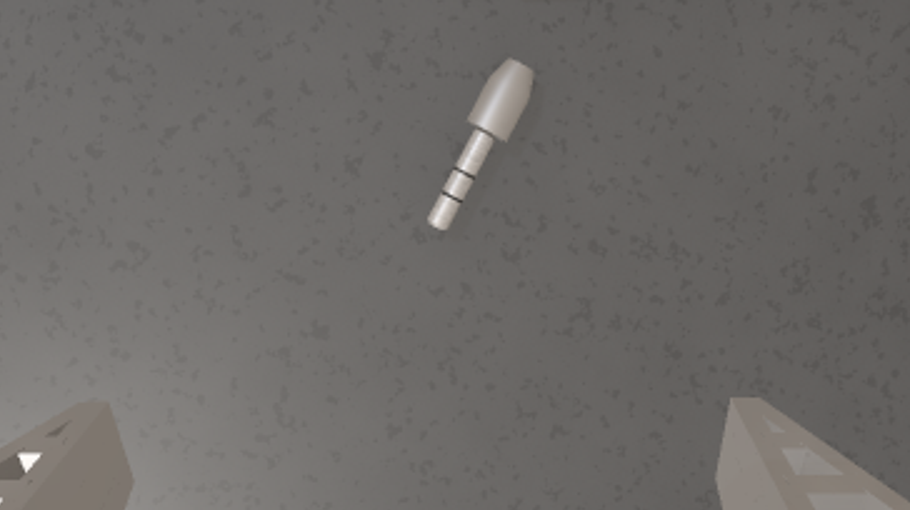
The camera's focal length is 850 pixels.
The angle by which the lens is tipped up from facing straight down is 6°.
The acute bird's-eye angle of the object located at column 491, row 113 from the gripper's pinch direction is 61°.
